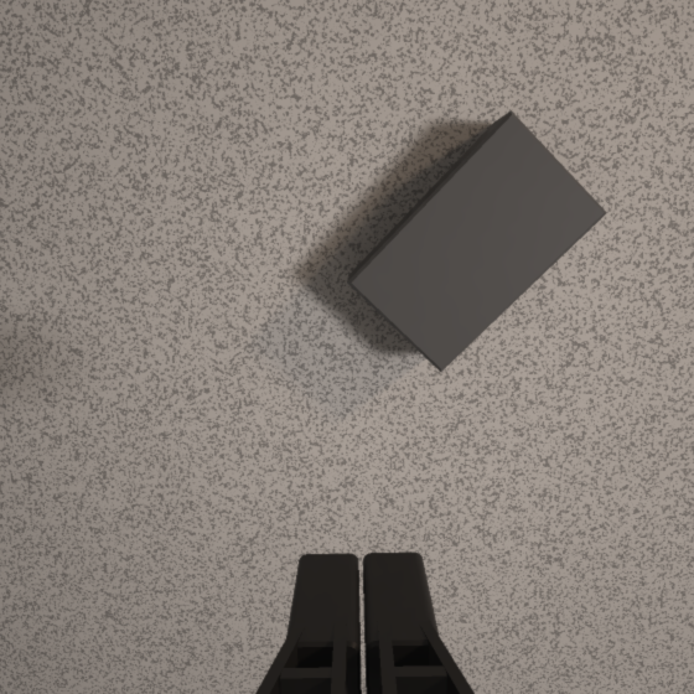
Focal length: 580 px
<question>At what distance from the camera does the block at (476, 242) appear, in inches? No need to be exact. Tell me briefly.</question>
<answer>I'd say 9 inches.</answer>
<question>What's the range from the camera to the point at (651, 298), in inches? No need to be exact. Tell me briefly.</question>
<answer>10 inches, roughly.</answer>
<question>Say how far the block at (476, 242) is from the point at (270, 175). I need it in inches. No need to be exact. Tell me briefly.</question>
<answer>Around 4 inches.</answer>
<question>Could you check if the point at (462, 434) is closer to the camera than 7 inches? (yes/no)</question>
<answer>no</answer>
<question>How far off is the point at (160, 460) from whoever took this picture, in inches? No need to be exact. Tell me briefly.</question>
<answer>Somewhere near 12 inches.</answer>
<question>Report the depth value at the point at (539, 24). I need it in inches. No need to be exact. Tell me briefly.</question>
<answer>Its depth is about 10 inches.</answer>
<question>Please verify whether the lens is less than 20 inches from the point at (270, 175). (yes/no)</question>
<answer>yes</answer>
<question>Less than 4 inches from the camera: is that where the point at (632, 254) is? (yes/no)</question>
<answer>no</answer>
